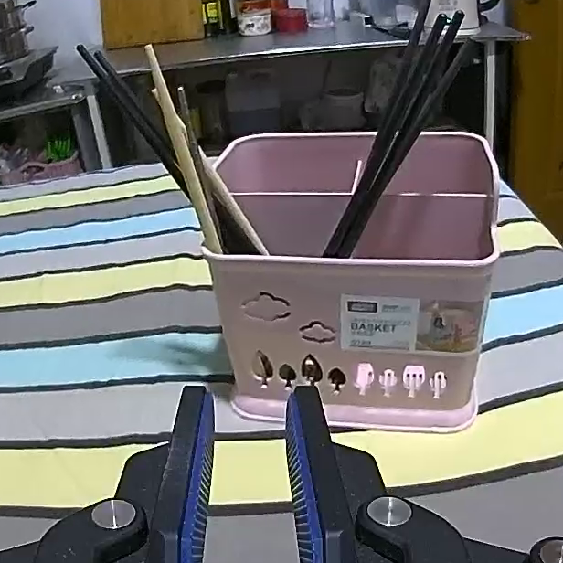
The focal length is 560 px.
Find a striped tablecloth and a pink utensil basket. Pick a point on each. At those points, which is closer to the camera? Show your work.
Striped tablecloth: at (30, 281), depth: about 49.6 cm
Pink utensil basket: at (355, 327), depth: about 27.6 cm
Compare the depths: 27.6 < 49.6
Closer to the camera: pink utensil basket
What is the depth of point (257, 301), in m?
0.285
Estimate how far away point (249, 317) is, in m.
0.293
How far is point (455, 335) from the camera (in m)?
0.263
